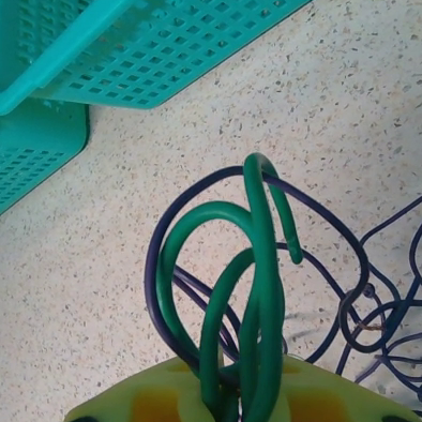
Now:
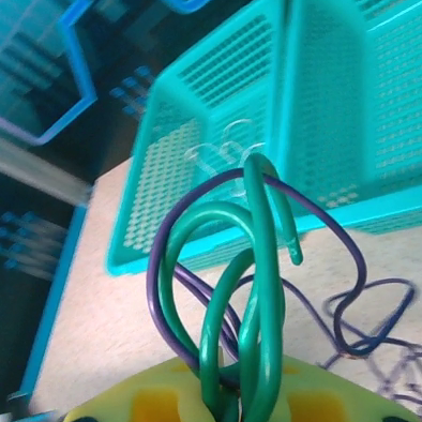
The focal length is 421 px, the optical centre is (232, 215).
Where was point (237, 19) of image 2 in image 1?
out of view
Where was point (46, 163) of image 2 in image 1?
out of view
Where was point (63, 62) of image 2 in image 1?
out of view
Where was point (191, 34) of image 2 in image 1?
out of view
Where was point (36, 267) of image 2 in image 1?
out of view
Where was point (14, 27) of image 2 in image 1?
out of view
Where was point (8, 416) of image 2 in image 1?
out of view
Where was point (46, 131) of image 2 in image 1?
out of view
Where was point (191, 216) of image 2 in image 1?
moved
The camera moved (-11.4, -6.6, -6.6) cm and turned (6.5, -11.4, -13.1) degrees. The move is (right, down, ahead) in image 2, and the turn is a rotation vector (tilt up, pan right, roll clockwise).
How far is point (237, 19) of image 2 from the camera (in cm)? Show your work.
In image 1: out of view, so can't triangulate
Estimated depth ≈ 56.1 cm
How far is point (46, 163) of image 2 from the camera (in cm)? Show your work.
In image 1: out of view, so can't triangulate
Estimated depth ≈ 93.5 cm
